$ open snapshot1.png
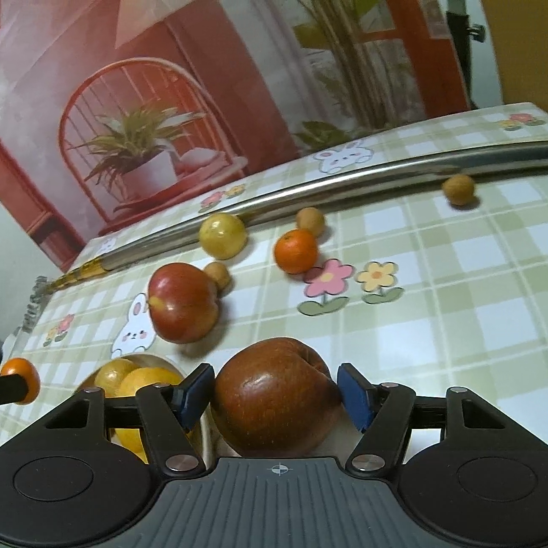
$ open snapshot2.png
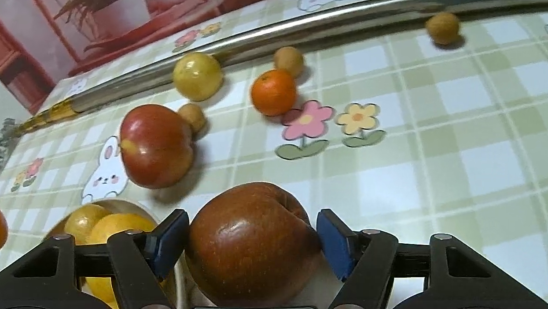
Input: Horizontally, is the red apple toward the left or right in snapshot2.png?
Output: Left
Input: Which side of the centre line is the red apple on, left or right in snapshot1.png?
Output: Left
